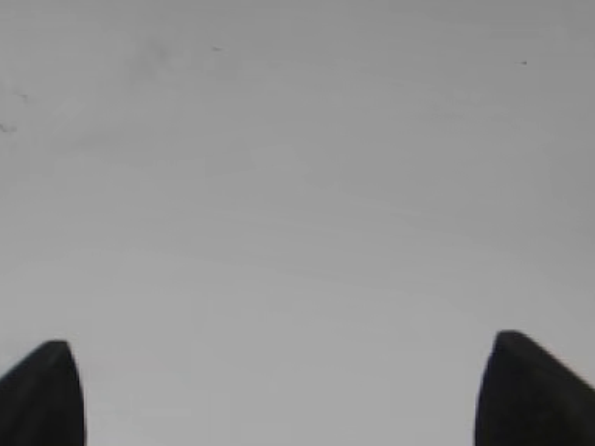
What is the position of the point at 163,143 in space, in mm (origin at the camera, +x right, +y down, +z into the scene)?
(-76, -45, 433)

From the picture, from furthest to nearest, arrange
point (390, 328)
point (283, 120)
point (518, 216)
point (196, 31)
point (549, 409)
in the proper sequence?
1. point (196, 31)
2. point (283, 120)
3. point (518, 216)
4. point (390, 328)
5. point (549, 409)

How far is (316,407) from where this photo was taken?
33.9cm

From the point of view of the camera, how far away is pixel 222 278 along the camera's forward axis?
0.378 m

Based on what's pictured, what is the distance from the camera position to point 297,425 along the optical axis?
0.333 m

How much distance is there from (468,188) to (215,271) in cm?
15.0

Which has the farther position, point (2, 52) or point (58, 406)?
point (2, 52)

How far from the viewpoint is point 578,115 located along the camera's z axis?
46.9 centimetres

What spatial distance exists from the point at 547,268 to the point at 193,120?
21.4 cm

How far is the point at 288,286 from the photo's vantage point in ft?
1.239

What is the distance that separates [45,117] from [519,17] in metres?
0.318

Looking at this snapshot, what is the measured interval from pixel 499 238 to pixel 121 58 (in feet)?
0.828

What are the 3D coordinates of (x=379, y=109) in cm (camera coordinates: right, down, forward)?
(5.0, -6.8, 46.2)

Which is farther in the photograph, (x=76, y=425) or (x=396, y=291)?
(x=396, y=291)

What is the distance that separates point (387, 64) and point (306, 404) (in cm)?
24.1

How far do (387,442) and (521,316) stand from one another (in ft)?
0.320

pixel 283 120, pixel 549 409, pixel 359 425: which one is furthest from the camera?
pixel 283 120

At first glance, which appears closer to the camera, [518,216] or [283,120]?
[518,216]

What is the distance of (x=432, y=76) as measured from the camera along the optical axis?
483 mm

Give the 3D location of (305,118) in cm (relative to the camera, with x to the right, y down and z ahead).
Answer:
(0.5, -6.2, 45.2)

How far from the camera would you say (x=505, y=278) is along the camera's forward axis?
0.389 meters

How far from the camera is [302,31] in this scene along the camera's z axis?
503 millimetres

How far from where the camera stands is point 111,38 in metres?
0.488
